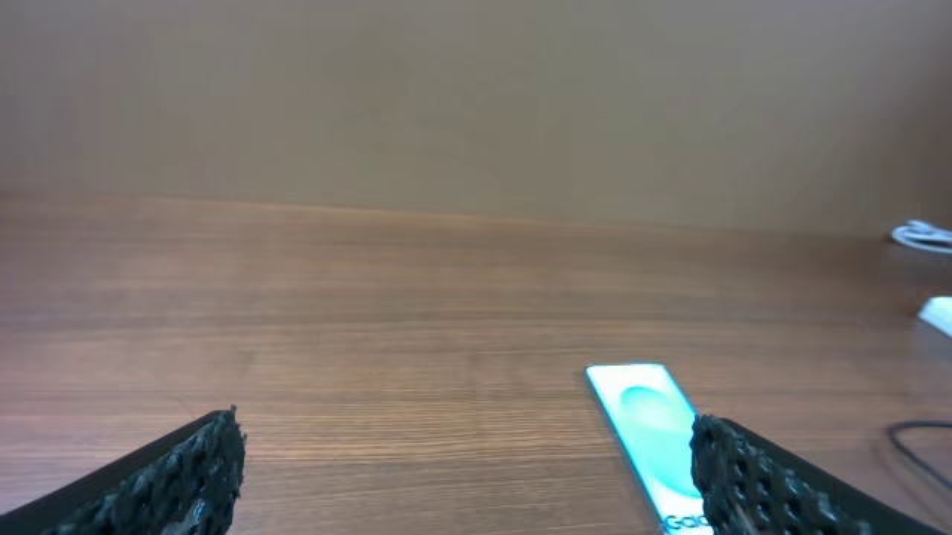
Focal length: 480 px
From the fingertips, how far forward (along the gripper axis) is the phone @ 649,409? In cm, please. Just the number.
20.1
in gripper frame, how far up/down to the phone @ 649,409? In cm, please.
down: 17.5
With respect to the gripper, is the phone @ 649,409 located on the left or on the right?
right
